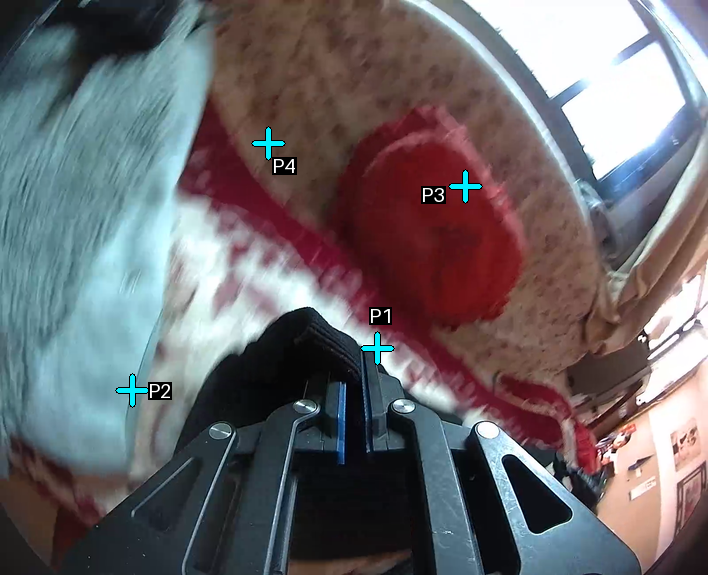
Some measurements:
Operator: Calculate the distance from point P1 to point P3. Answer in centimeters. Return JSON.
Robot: {"value_cm": 28.2}
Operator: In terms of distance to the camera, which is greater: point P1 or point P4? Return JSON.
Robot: {"value": "point P4"}
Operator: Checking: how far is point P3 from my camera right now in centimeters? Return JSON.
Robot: {"value_cm": 38.0}
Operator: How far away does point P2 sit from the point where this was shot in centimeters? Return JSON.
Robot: {"value_cm": 11.8}
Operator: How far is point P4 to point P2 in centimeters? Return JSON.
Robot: {"value_cm": 43.1}
